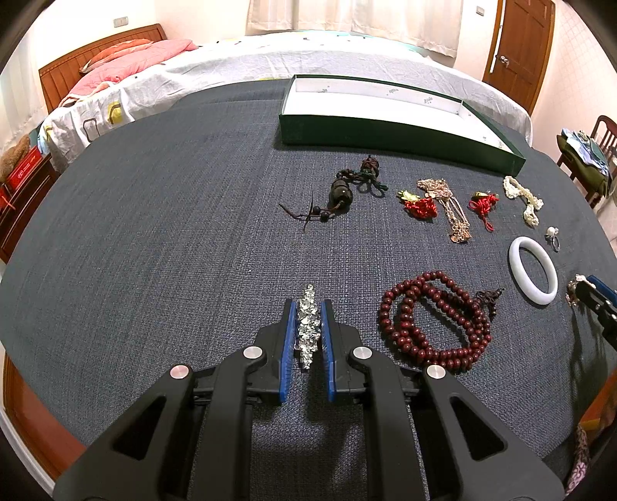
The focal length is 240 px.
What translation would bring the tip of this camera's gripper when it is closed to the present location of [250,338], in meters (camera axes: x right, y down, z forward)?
(-0.031, 0.013, -0.012)

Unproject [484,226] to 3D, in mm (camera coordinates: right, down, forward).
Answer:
(158, -21, 171)

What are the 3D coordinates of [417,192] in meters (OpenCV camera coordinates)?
(0.096, -0.050, 0.191)

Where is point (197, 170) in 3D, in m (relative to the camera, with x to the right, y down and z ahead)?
(-0.109, -0.077, 0.207)

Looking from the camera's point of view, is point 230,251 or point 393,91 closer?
point 230,251

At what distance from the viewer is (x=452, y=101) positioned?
0.33 meters

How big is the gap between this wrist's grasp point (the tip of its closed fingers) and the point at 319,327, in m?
0.01

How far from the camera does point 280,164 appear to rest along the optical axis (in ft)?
0.69

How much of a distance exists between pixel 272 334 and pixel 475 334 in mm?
118

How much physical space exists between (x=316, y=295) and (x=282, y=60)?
59.2cm

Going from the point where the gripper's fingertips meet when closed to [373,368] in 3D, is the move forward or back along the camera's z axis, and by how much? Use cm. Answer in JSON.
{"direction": "back", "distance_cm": 6.2}

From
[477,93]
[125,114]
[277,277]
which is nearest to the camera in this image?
[277,277]

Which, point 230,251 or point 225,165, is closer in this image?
point 230,251

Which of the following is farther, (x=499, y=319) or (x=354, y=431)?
(x=499, y=319)

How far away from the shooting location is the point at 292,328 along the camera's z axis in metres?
0.10

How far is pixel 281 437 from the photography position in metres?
0.09

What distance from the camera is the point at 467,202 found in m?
0.19

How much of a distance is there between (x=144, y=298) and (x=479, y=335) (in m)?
0.21

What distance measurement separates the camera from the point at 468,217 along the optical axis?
176 mm

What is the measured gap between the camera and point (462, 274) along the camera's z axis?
0.467 feet

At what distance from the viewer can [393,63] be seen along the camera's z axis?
427 millimetres

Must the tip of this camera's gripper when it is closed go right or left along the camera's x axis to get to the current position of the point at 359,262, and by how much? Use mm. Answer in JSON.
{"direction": "right", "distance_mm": 32}

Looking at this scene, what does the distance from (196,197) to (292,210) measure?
0.280 feet

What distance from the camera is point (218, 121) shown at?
276mm

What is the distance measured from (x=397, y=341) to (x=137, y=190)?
26.0cm

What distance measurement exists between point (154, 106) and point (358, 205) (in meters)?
0.71

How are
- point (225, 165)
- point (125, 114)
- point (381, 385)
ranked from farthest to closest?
1. point (125, 114)
2. point (225, 165)
3. point (381, 385)
